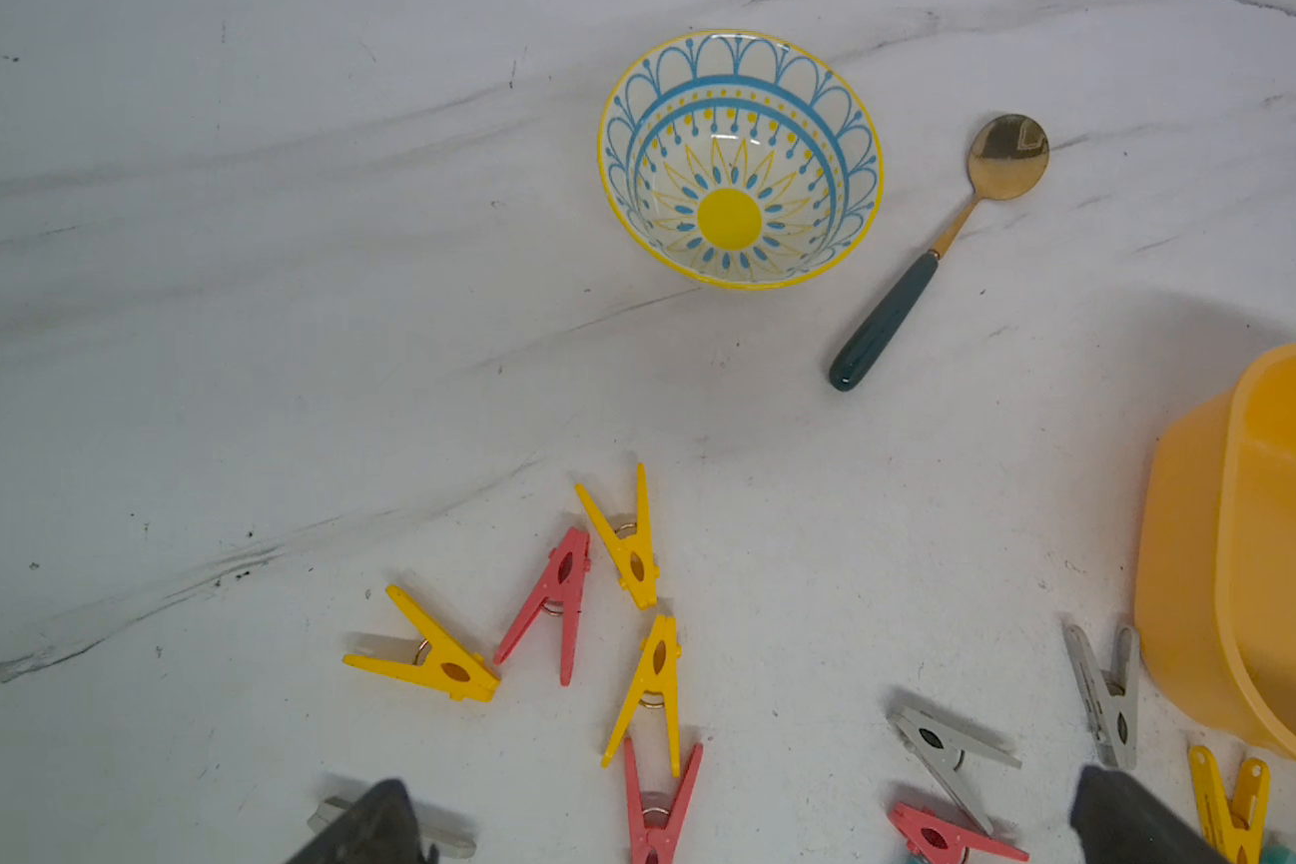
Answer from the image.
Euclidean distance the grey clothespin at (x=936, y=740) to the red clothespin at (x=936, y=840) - 1.3 inches.
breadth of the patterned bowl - 4.7 inches.
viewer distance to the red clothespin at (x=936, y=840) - 10.4 inches.
